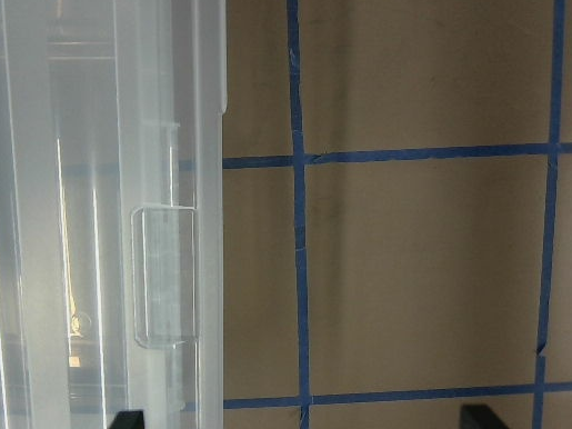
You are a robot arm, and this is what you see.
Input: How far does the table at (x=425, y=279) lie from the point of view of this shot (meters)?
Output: Approximately 0.502 m.
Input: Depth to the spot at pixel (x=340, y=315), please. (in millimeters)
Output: Approximately 501 mm.
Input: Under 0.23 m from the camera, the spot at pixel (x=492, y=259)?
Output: no
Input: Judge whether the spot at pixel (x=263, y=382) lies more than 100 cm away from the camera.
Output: no
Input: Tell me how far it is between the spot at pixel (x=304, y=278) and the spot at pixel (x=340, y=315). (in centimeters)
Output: The distance is about 5.1 cm.
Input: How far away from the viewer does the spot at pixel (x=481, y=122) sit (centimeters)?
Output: About 48.4 cm.
